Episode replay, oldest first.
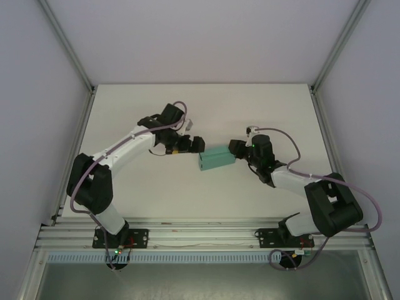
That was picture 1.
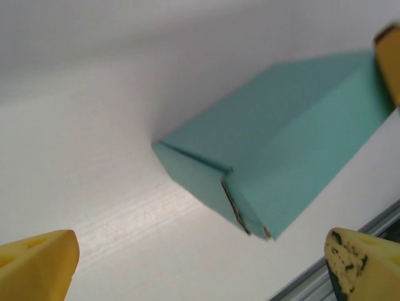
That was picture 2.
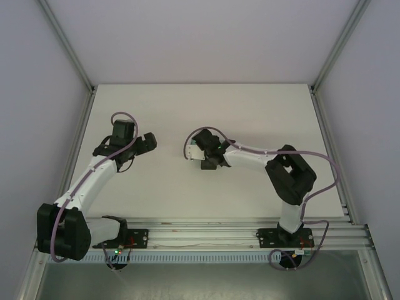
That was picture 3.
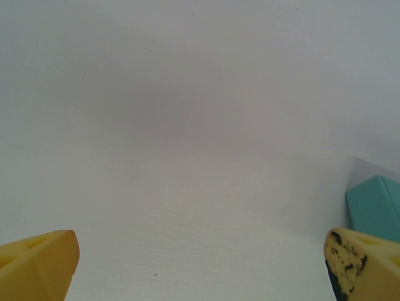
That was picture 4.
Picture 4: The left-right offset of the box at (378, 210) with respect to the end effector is 6.4 inches to the right.
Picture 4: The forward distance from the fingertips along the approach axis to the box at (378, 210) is 4.3 inches.
